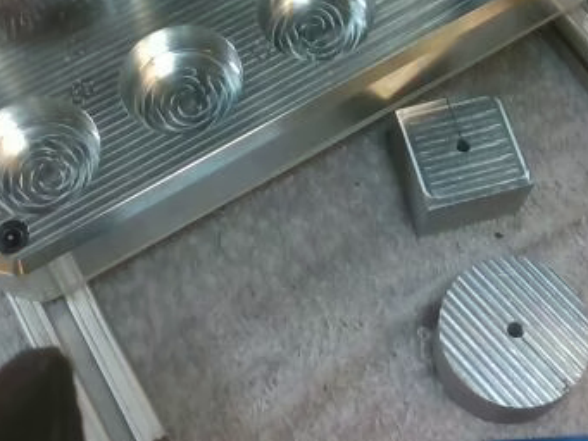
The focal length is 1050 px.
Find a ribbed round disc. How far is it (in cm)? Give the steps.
Location: (514, 335)
Edge pixels: (450, 397), (565, 282)
Size in pixels = √((565 - 450)² + (397 - 282)²) = 163 px
Physical size ≈ 5.3 cm
Distance from the camera = focal length × physical size / size in pixels = 1050 × 5.3 / 163 = 34.1 cm
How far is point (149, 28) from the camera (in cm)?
35.6
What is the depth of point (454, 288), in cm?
34.6
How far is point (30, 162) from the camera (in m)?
0.335
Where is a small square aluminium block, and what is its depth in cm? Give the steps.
Location: (461, 162)
Edge pixels: (444, 100), (477, 222)
Size in pixels = √((477 - 444)² + (222 - 100)²) = 126 px
Physical size ≈ 4.5 cm
Distance from the camera = focal length × physical size / size in pixels = 1050 × 4.5 / 126 = 37.5 cm
